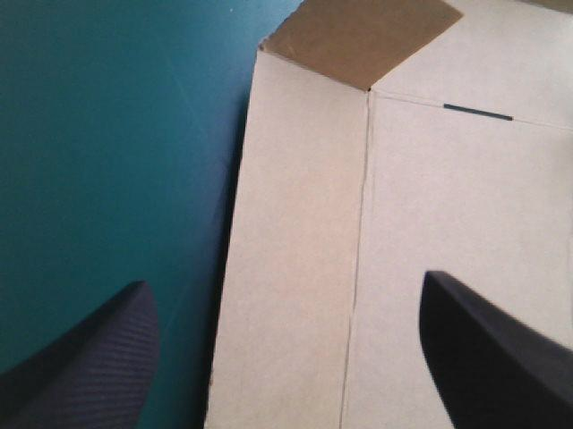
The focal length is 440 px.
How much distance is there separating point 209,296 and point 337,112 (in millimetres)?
158

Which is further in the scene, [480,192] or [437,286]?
[480,192]

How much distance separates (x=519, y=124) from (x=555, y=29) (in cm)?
9.5

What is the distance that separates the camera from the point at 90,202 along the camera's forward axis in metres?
0.290

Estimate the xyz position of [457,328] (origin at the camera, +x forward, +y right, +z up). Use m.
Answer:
(0.097, 0.038, -0.030)

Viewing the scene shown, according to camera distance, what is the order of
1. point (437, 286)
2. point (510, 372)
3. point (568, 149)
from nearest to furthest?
point (510, 372) → point (437, 286) → point (568, 149)

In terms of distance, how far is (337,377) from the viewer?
304mm

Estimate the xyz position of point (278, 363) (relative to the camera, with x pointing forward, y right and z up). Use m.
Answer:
(0.291, -0.003, -0.112)

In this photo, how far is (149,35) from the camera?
309 millimetres

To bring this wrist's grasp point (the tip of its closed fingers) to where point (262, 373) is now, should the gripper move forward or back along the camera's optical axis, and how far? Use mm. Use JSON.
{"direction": "forward", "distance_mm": 162}

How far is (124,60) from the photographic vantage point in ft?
0.996

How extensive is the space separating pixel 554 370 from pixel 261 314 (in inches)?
8.77

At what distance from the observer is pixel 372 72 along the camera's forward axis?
32.1 centimetres

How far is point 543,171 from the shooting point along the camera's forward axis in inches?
14.08

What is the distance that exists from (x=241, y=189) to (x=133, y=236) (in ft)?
0.264

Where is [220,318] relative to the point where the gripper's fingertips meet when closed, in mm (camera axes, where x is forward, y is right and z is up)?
(142, -38, -43)

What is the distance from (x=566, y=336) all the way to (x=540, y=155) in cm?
14.2

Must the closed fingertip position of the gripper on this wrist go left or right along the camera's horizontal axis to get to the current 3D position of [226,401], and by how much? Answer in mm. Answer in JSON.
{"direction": "left", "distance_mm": 34}

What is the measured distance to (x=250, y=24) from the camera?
32.4cm

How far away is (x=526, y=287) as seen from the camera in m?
0.342

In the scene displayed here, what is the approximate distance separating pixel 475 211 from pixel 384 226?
7.6cm

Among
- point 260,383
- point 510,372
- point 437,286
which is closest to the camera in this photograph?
point 510,372

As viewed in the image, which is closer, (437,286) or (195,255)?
(437,286)

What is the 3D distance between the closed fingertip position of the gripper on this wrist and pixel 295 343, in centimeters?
19.1

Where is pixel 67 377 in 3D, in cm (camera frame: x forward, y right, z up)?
(7.5, -3.6, -3.1)

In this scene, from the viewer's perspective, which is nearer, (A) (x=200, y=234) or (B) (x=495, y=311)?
(B) (x=495, y=311)

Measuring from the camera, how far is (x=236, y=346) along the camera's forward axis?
268mm
